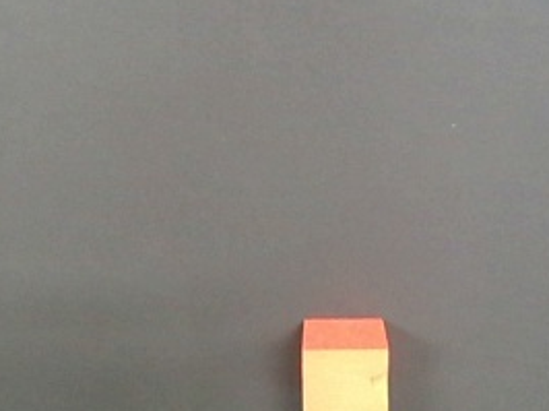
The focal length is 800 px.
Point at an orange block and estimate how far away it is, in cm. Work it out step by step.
Pixel: (345, 350)
Edge pixels: (302, 375), (386, 375)
Apparent span = 386 - 302 = 84 px
Actual span: about 6.0 cm
Depth = focal length * actual span / apparent span = 800 * 6.0 / 84 = 57.1 cm
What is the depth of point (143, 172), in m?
0.602
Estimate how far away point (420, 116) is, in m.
0.586
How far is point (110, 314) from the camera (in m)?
0.623
